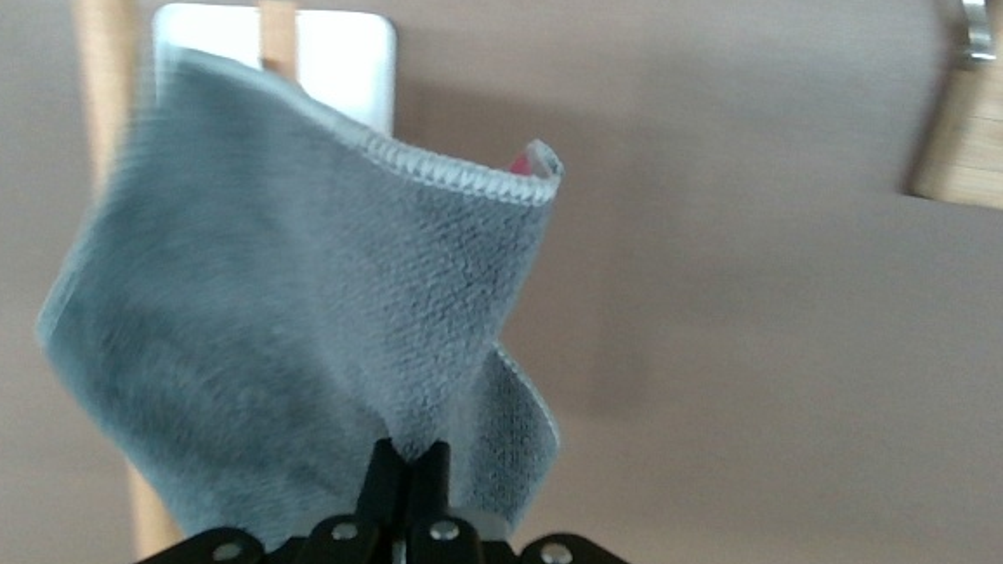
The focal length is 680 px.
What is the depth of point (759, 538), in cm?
39.3
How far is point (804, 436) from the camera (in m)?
0.373
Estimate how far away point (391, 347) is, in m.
0.154
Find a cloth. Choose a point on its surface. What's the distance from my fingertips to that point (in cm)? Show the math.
Where the fingertips would meet: pixel (410, 504), depth: about 16.4 cm
Cloth: pixel (283, 294), depth: about 17.6 cm
Forward = object depth - fingertip depth = 17.6 - 16.4 = 1.2 cm
Right of the fingertips: about -3.4 cm
Down from the fingertips: about -5.1 cm
Straight-line distance = sqrt(forward^2 + right^2 + down^2) = sqrt(1.2^2 + (-3.4)^2 + (-5.1)^2) = 6.2 cm
